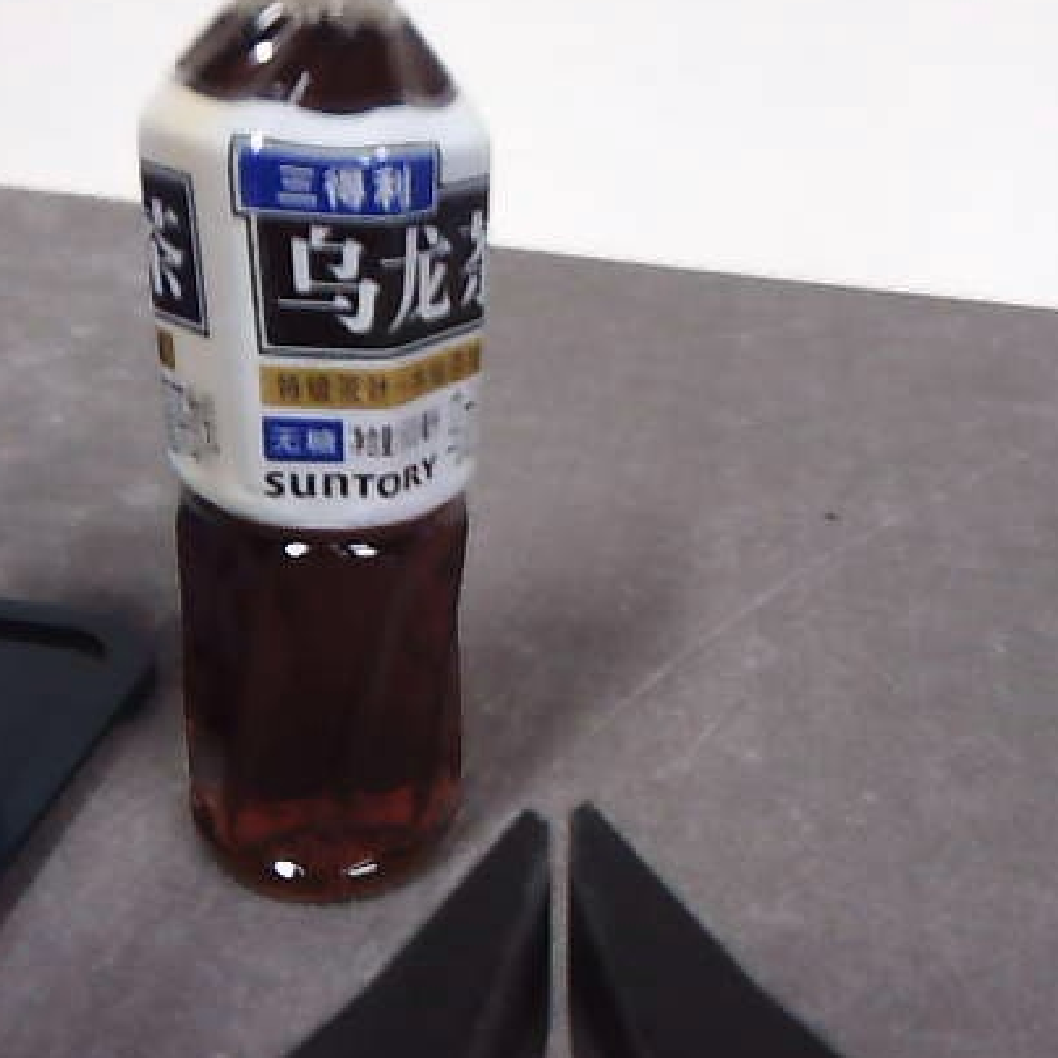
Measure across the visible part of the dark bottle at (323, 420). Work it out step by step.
Actual span ~ 5.4 cm
Opposite edges: (168, 420), (472, 420)
Span in the image = 472 - 168 = 304 px
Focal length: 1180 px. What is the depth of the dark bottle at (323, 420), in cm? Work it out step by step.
Depth = focal length * actual span / span in the image = 1180 * 5.4 / 304 = 21.0 cm
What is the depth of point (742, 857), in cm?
29.4
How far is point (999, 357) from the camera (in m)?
0.609
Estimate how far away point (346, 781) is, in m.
0.249
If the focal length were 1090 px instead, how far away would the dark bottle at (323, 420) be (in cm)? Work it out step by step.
Depth = focal length * actual span / span in the image = 1090 * 5.4 / 304 = 19.4 cm
